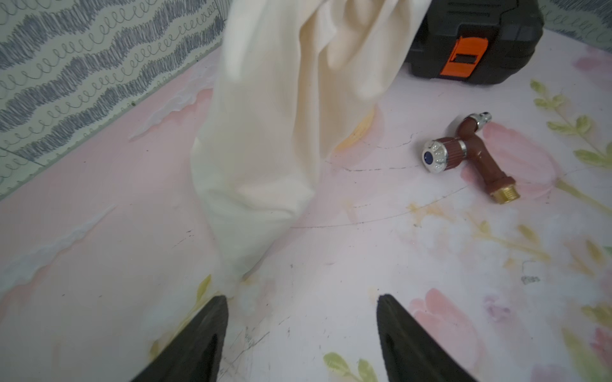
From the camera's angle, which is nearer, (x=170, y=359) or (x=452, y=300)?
(x=170, y=359)

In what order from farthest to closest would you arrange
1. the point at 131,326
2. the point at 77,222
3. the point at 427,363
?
1. the point at 77,222
2. the point at 131,326
3. the point at 427,363

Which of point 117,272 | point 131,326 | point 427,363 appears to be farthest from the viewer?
point 117,272

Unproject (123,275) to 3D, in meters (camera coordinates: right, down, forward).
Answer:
(-0.230, 0.108, 0.276)

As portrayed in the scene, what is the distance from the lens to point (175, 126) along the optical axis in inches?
14.31

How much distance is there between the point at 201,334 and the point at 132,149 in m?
0.387

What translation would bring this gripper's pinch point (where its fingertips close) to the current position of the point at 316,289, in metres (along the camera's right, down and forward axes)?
(0.016, 0.059, 0.147)

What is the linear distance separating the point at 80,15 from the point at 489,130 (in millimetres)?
593

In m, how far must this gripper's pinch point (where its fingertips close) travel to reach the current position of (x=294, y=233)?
0.175

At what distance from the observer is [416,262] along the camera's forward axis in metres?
0.241

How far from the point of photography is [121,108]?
41.3 cm

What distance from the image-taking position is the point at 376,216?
265 millimetres

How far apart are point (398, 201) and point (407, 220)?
0.078 feet

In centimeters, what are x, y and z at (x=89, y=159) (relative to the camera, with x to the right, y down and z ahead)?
(-35.5, -4.2, 35.9)

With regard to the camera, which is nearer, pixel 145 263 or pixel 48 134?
pixel 145 263

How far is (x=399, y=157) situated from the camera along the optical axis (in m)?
0.291

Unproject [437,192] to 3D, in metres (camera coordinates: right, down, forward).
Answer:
(0.169, 0.007, 0.267)

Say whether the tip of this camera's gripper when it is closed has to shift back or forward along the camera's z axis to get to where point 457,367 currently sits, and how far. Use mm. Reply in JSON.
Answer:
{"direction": "back", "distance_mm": 36}

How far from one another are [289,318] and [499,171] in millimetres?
283

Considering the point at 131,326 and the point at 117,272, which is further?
the point at 117,272

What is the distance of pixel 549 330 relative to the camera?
0.672 feet

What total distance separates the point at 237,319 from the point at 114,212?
23.8 cm

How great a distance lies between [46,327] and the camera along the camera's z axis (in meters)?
0.263

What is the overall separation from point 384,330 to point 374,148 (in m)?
0.246

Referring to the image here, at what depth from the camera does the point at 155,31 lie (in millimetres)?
375

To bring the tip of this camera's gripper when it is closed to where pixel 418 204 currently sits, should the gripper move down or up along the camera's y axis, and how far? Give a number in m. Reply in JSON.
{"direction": "up", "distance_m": 0.029}

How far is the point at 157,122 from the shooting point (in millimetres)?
372
